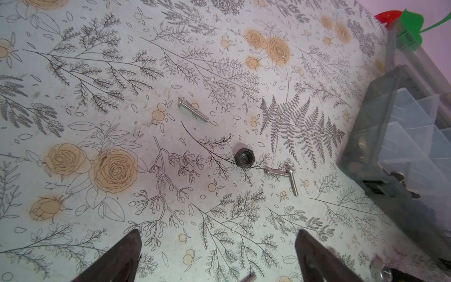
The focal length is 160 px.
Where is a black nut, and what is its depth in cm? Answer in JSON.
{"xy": [245, 158], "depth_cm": 19.1}
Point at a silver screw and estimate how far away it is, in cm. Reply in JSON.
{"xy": [182, 102], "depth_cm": 18.0}
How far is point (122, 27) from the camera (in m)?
0.18
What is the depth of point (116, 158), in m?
0.15
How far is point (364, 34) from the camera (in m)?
0.32
